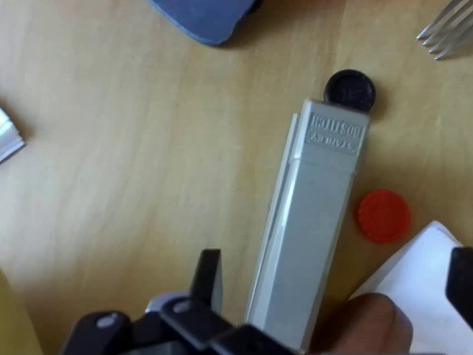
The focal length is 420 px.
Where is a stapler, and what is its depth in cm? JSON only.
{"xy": [310, 213], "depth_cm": 19.1}
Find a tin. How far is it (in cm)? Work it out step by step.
Position in the image: (370, 324)
Opposite edges: (323, 324), (411, 325)
Apparent size = √((411 - 323)² + (325 - 324)²) = 88 px
Real size ≈ 4.8 cm
Distance from the camera = focal length · real size / apparent size = 420 · 4.8 / 88 = 22.9 cm
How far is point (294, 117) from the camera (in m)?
0.262
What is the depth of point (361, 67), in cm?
27.4
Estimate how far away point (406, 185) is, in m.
0.265
